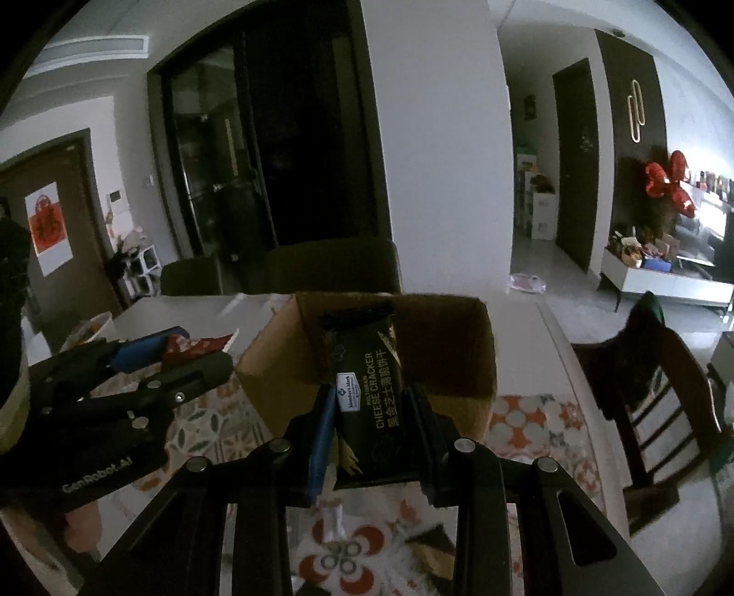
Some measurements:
distance camera the black cheese cracker packet seen at (367, 381)
Use a full sentence.

Looking through the camera, the black cheese cracker packet seen at (367, 381) is about 11.9 cm away.

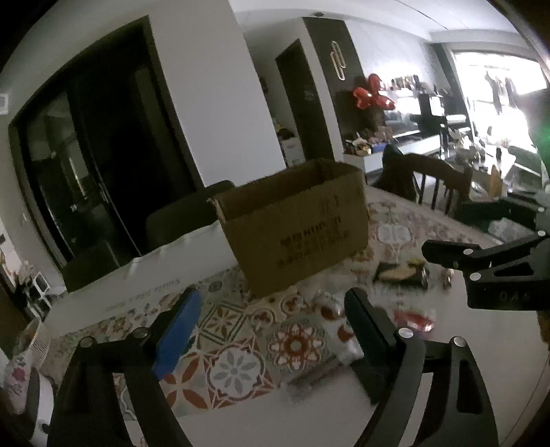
distance camera the red packet seen at (413, 318)
Use a full sentence.

Looking through the camera, the red packet seen at (413, 318) is about 20.5 cm away.

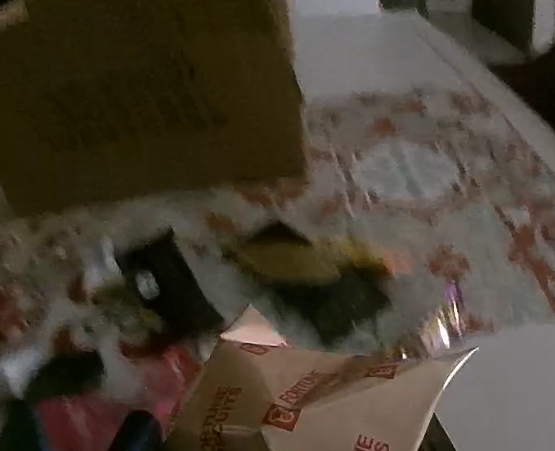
distance camera the cardboard box seen at (143, 80)
Use a full sentence.

Looking through the camera, the cardboard box seen at (143, 80) is about 29.4 cm away.

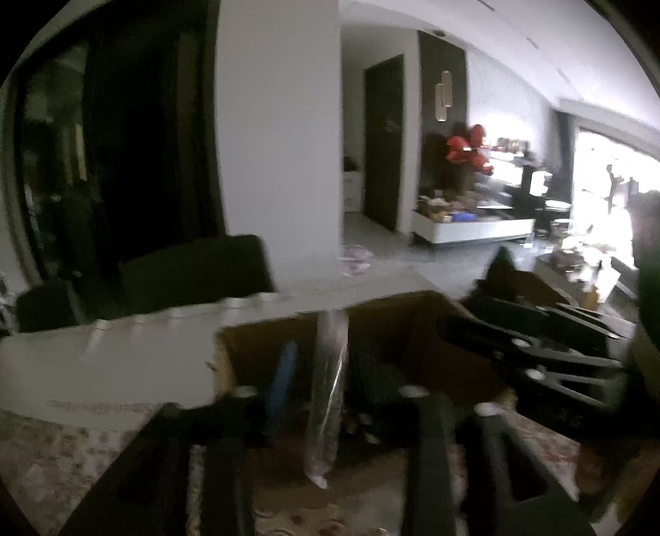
distance camera the point at (467, 305)
Use a full sentence.

Looking through the camera, the point at (467, 305) is about 53.9 cm away.

